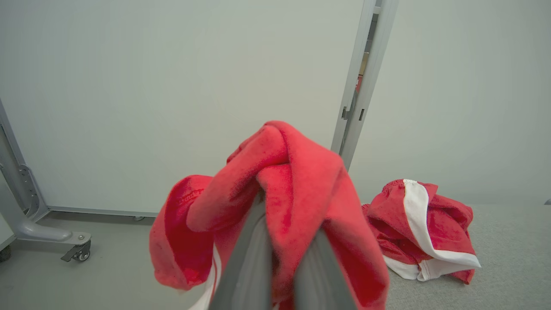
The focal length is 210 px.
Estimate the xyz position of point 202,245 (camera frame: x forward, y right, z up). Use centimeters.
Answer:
(13.6, -4.7, -5.9)

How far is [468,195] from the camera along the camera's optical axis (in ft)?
2.500

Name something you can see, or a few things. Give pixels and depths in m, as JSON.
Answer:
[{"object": "seat", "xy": [508, 249], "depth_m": 0.327}]

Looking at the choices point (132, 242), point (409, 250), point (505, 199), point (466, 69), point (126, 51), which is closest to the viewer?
point (409, 250)

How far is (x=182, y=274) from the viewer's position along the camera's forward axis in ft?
0.436

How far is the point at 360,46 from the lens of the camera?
54.3 centimetres

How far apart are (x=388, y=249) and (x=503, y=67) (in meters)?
0.691

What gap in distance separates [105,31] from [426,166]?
3.277 ft

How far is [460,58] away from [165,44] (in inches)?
30.75

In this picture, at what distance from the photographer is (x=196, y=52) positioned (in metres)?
0.519

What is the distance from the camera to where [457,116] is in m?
0.630

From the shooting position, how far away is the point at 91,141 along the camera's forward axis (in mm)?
598

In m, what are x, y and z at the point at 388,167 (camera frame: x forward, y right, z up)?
(0.699, 0.379, -0.043)

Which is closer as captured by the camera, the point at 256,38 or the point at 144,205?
the point at 256,38

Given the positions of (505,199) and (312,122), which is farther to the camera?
(505,199)

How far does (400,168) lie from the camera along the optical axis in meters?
0.703

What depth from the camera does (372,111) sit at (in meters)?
0.618

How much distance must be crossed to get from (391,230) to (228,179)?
0.292m
